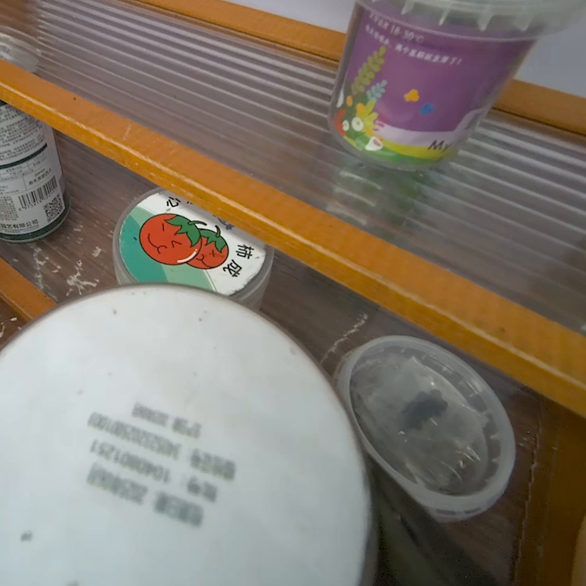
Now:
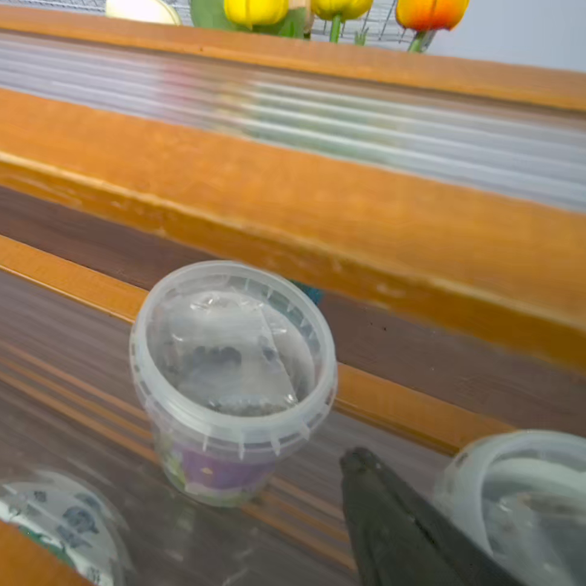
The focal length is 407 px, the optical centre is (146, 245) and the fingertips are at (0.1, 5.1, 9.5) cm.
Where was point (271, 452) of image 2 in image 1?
[516, 28]
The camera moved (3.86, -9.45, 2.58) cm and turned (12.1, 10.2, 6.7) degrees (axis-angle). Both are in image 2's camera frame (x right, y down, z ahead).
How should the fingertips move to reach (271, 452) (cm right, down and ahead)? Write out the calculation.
Same point in image 1: (516, 28)
Lens distortion: small
Corrected for the turn = (516, 28) rotated by (-12.1, -10.2, -6.7) degrees = (361, 118)
Disparity in y = 118 − 452 = -334 px
Pixels from centre = 118 − 245 = -127 px
Depth = (focal length × move down − pixels from centre × move ahead) ÷ disparity = (407 × (-9.45) − (-127) × 2.58) ÷ (-334) = (-3846.15 − (-327.66)) ÷ (-334) = -3518.49 ÷ (-334) = 10.5 cm
Right of the camera ≈ 3.2 cm
Down from the camera ≈ 5.0 cm
From the fingertips = (right, down, depth) − fingertips = (3.2, 5.0, 10.5) − (0.1, 5.1, 9.5) = (3.1, -0.1, 1.0) cm
Would closing now pinch that exact spot? maybe
